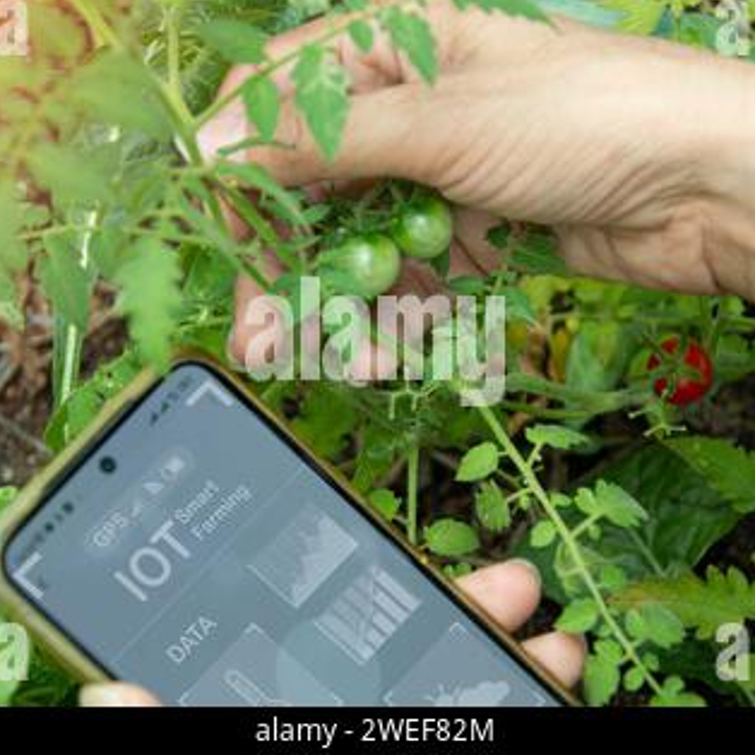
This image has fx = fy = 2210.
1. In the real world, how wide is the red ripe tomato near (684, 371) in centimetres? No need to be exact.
2
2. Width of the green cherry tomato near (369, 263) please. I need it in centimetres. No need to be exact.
2
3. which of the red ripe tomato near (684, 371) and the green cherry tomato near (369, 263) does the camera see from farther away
red ripe tomato
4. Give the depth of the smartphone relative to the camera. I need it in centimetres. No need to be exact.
60
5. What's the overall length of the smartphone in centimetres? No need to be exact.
16
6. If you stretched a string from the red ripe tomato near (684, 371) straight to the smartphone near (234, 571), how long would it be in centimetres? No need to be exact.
18
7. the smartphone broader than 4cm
Yep.
